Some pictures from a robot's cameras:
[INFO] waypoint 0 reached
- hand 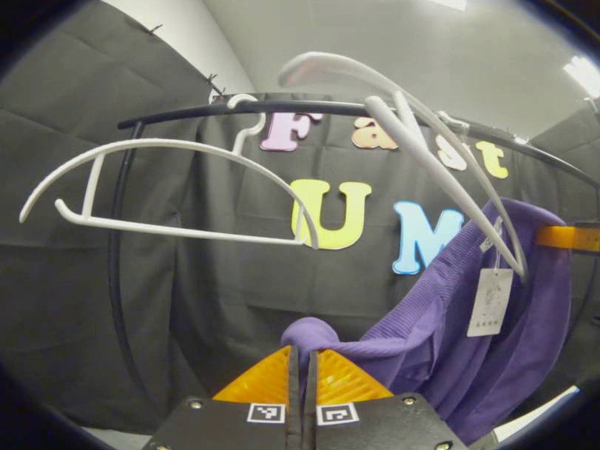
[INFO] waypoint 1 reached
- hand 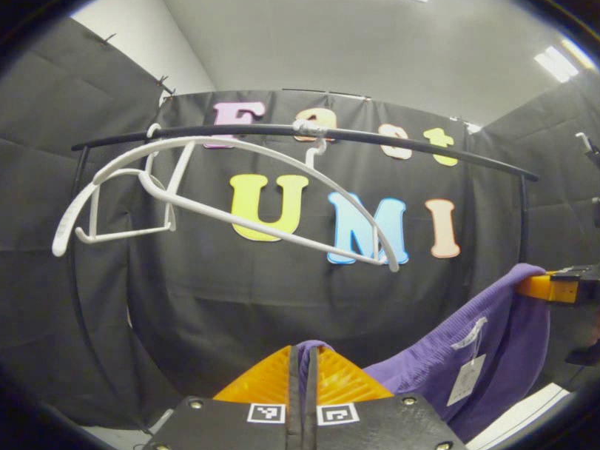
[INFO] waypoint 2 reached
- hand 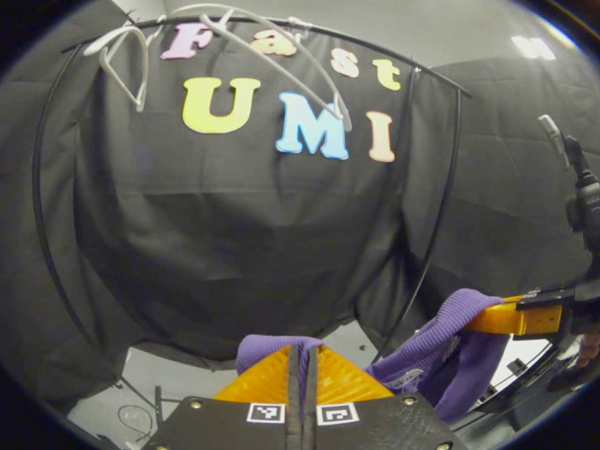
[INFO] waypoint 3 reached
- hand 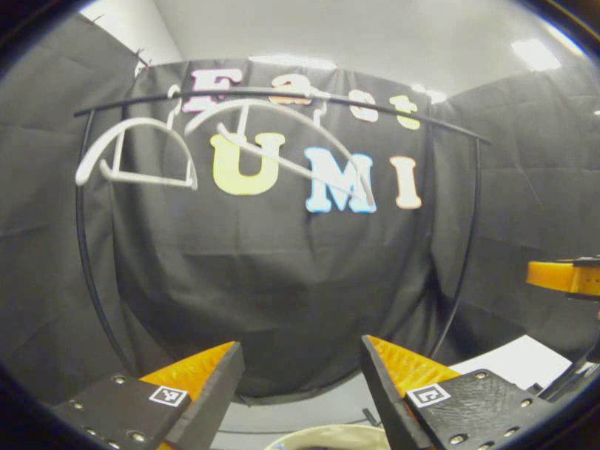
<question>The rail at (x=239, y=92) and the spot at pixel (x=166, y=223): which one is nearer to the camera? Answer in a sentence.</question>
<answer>It looks like the rail at (x=239, y=92) is nearer.</answer>
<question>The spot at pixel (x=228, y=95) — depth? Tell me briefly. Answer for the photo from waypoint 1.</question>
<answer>Depth: 110.3 cm.</answer>
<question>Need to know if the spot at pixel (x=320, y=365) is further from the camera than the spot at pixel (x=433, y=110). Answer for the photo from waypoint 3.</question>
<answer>No.</answer>
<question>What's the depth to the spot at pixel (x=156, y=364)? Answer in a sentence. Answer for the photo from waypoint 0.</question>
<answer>Its depth is about 65.2 cm.</answer>
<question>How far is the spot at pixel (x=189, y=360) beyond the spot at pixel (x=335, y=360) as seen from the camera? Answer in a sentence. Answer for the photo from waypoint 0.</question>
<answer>The spot at pixel (x=189, y=360) is 67.5 cm farther back.</answer>
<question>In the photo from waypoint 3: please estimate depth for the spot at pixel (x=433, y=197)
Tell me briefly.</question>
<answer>Approximately 120.4 cm.</answer>
